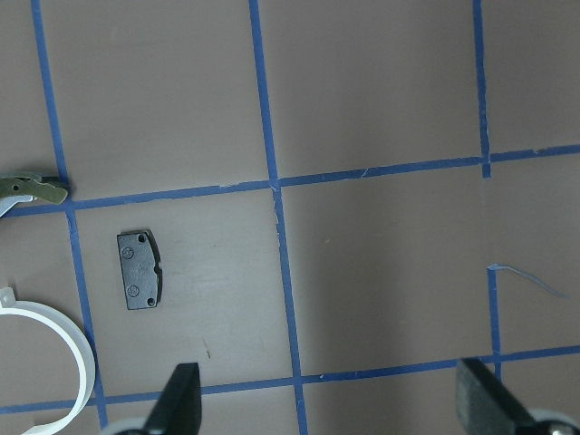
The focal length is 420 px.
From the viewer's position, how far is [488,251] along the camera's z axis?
1.611 ft

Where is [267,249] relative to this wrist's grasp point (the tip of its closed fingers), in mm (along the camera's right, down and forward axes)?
(-41, -22, 332)

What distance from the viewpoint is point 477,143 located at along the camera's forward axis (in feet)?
1.57

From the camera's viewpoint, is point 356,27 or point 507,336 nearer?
point 356,27

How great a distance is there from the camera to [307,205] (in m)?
0.49

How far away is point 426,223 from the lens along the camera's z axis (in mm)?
488

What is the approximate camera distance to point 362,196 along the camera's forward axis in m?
0.48

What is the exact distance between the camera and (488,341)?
1.648 ft

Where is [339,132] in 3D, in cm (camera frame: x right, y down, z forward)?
(5.3, -9.8, 47.7)

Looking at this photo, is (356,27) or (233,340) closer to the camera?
(356,27)

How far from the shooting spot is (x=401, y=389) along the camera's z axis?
0.51 meters

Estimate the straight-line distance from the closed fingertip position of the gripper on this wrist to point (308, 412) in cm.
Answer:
39.6

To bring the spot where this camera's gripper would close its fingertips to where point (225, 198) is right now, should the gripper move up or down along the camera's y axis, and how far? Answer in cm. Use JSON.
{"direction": "up", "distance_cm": 8.1}

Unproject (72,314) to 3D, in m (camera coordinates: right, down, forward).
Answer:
(-0.263, 0.113, 0.501)

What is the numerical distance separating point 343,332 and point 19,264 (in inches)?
15.40

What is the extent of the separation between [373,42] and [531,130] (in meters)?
0.20

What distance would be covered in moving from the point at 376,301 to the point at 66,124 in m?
0.41

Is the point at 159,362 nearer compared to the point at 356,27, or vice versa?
the point at 356,27

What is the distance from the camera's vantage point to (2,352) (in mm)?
506

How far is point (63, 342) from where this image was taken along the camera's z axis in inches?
19.84

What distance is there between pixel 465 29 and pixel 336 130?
0.18 m

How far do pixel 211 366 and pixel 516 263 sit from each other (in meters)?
0.38

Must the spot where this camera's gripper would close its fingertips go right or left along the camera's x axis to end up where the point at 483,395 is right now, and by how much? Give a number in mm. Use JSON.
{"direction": "right", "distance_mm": 44}

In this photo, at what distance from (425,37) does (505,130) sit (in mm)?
138

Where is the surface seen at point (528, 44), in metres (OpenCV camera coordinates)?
(0.263, -0.194, 0.466)
